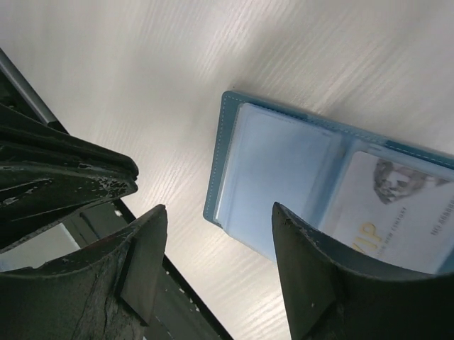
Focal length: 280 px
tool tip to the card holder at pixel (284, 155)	5.1 cm
